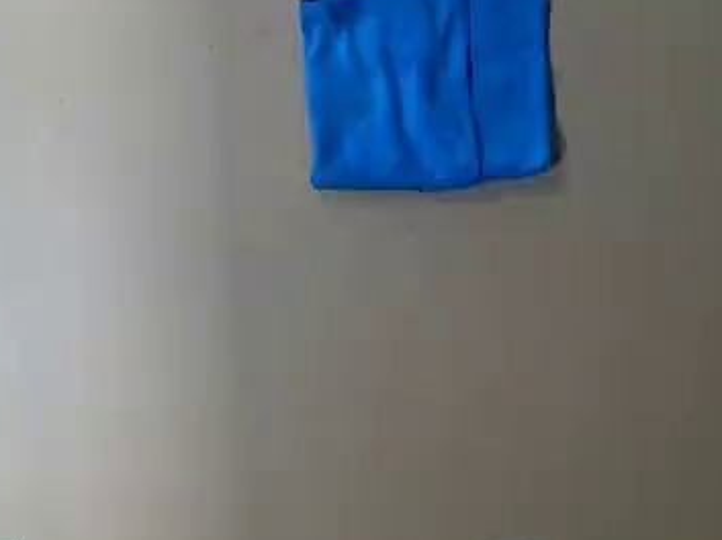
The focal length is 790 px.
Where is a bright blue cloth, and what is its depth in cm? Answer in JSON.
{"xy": [424, 64], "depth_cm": 55.2}
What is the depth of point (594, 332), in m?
0.589
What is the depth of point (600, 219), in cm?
57.5
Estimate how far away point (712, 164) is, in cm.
56.6
